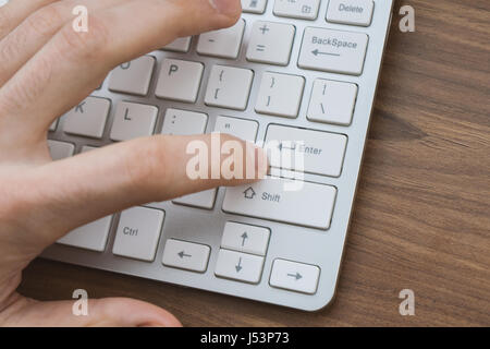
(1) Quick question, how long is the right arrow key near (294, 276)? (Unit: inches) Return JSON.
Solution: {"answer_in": 0.7}
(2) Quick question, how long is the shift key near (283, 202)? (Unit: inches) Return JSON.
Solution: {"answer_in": 1.6}
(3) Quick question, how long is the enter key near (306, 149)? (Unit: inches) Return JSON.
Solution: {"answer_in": 1.1}
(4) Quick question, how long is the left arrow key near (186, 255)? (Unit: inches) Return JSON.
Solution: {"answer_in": 0.7}
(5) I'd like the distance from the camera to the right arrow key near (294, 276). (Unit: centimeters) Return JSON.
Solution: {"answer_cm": 28.1}
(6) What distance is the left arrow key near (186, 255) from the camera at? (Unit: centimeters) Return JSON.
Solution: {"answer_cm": 28.9}
